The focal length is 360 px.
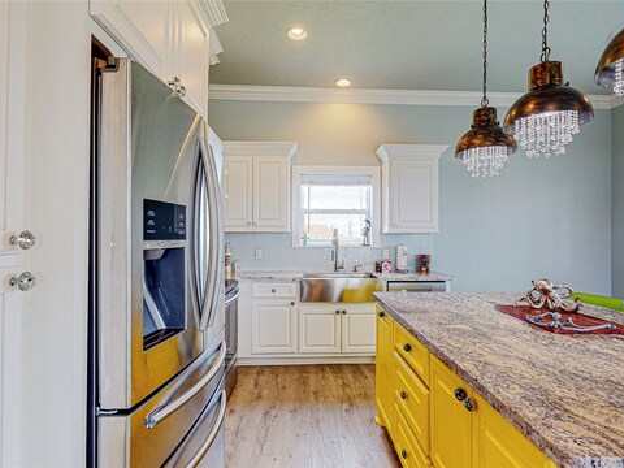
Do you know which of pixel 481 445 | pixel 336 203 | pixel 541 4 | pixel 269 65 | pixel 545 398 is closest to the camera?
pixel 545 398

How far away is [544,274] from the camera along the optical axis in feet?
13.8

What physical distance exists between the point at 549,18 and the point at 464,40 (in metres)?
0.61

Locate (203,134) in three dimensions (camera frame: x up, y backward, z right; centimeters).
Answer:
(41, -150, -44)

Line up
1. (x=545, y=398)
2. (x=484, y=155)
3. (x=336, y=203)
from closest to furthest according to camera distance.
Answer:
1. (x=545, y=398)
2. (x=484, y=155)
3. (x=336, y=203)

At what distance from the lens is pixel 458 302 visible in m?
2.03

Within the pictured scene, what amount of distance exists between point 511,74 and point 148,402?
418cm

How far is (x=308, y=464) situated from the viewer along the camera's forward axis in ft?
6.64

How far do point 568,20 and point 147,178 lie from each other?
334cm

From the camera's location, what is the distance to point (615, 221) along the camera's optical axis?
161 inches

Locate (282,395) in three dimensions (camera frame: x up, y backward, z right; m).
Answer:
(-1.29, -2.91, -0.23)

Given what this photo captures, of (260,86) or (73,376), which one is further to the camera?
(260,86)

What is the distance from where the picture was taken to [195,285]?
137cm

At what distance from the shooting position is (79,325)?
96 centimetres

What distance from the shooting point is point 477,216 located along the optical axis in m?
4.19

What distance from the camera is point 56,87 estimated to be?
3.12 ft

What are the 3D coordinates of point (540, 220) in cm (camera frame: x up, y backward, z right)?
(16, -419, 269)

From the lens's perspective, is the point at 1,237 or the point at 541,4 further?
the point at 541,4

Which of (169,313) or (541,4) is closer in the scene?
(169,313)

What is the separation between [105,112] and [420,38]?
282 centimetres

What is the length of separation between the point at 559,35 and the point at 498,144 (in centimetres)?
184

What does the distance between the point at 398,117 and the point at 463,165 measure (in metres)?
0.94

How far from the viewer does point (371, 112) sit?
13.7ft
